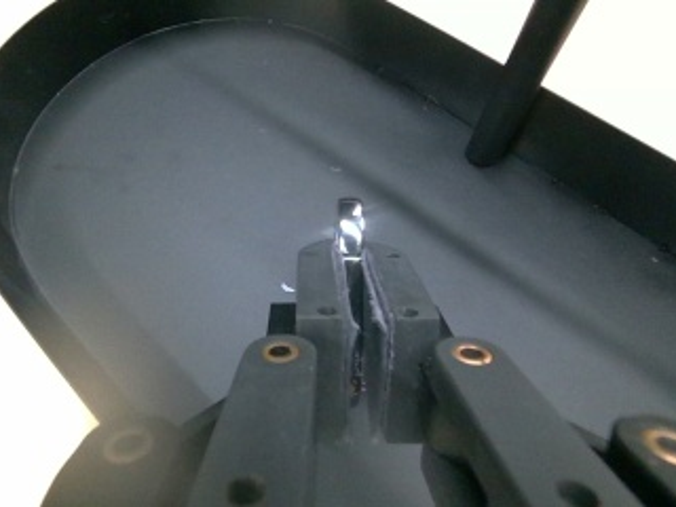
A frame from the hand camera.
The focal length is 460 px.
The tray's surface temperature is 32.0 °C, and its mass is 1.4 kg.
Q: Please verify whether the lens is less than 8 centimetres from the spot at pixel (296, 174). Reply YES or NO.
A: NO
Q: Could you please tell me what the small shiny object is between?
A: The tips of the gripper's jaws
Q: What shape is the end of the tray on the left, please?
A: Rounded
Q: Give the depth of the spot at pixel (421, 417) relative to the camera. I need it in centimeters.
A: 7.9 centimetres
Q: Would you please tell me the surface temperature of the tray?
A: 32.0 °C
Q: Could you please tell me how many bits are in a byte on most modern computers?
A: Eight bits
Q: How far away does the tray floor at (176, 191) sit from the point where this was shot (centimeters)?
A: 16.2 centimetres
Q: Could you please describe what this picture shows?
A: A dark robot gripper holds a small shiny object above a dark tray with a raised rim and a black post near one side.
